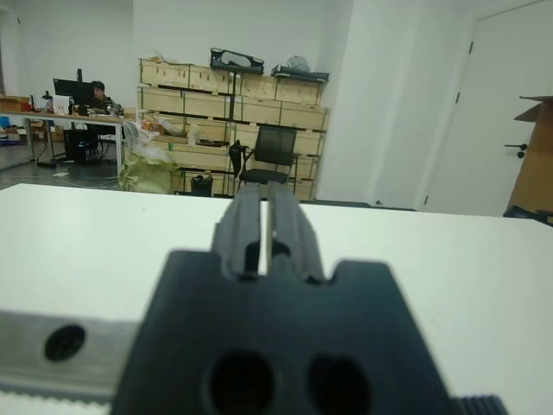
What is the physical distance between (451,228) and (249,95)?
8.640 feet

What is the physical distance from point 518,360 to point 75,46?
5183 millimetres

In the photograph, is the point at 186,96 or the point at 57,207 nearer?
the point at 57,207

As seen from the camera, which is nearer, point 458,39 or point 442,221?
point 442,221

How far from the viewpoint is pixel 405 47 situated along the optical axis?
2457mm

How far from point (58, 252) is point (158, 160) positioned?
1975 millimetres

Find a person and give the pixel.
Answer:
(98, 94)

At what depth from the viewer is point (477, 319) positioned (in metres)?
0.292

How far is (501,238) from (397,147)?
2.577 m

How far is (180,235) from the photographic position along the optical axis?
410 mm

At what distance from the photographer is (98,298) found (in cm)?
27.2

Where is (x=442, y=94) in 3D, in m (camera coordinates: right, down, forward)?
(1.889, -1.186, 2.633)

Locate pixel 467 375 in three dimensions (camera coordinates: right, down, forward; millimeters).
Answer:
(184, 149, 222)

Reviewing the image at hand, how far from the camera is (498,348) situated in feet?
0.827

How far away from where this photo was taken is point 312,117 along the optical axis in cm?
277.7

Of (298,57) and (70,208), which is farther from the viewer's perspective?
(298,57)

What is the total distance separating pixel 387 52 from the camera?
96.89 inches

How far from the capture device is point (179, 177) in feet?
8.481
